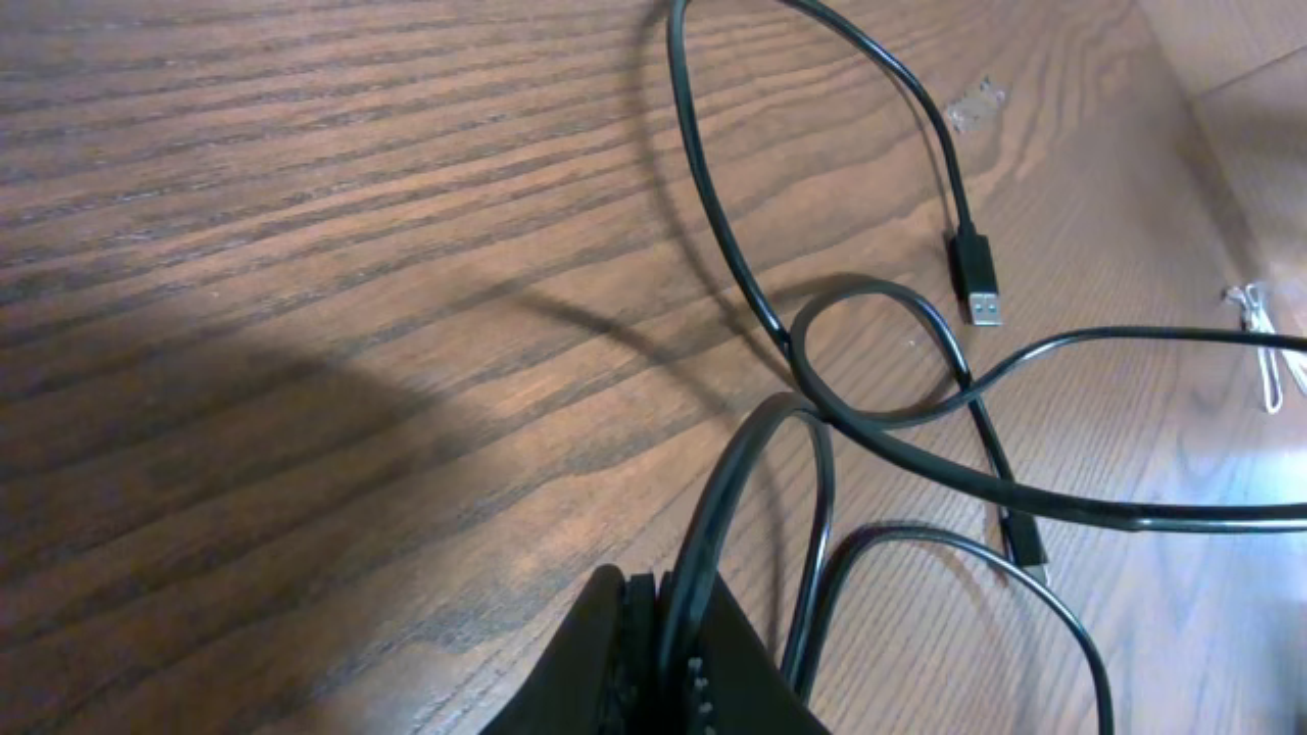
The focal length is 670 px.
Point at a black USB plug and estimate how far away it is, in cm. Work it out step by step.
Position in the image: (969, 243)
Opposite edges: (964, 225), (984, 325)
Span in pixels = √((984 - 964)² + (325 - 225)²) = 102 px
Physical span ≈ 4.3 cm
Depth = focal length · physical span / span in pixels = 670 · 4.3 / 102 = 28.2 cm
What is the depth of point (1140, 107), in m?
0.544
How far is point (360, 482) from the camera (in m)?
0.121
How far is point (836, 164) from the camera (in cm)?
24.5
